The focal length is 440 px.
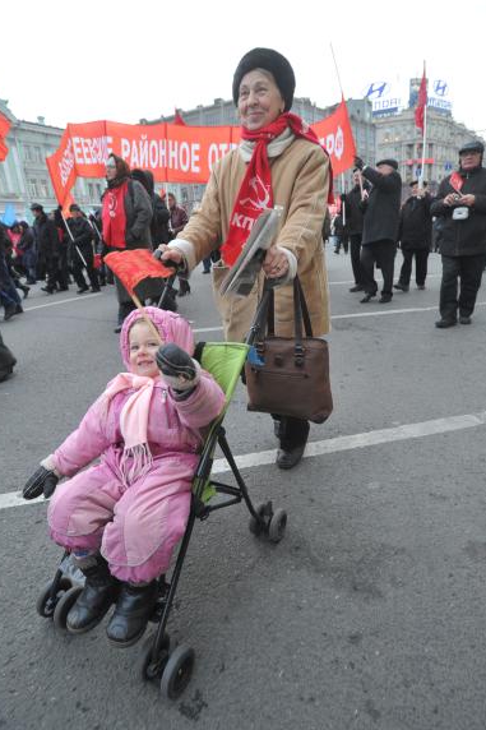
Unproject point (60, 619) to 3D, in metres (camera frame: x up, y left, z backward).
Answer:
(-0.94, 0.67, -1.60)

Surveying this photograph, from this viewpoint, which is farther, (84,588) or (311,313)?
(311,313)

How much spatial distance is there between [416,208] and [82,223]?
6.78 meters

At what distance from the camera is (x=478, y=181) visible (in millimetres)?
5107

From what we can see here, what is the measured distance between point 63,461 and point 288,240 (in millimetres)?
1280

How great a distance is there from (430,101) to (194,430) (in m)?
58.2

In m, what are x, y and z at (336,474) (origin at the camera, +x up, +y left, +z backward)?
(-0.63, -0.54, -2.55)

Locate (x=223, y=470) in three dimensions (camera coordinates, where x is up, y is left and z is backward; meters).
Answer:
(-0.64, 0.12, -2.66)

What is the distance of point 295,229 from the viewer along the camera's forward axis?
1.94 meters

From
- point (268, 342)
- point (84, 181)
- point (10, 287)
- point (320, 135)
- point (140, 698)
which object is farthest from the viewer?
point (84, 181)

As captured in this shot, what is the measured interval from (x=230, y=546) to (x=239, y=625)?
430 millimetres

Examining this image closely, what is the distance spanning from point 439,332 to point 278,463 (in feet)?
11.5

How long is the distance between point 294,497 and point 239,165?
5.69 feet

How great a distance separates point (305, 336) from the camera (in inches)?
89.8

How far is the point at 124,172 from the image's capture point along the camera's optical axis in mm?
5291

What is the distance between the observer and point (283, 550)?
200 cm

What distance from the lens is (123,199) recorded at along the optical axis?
5298 mm

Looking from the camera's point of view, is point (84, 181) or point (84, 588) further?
point (84, 181)

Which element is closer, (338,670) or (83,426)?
(338,670)

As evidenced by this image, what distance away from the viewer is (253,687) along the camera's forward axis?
141 centimetres

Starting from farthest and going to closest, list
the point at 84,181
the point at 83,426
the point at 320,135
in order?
the point at 84,181, the point at 320,135, the point at 83,426

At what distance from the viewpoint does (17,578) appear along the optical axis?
1.88 m

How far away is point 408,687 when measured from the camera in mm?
1385
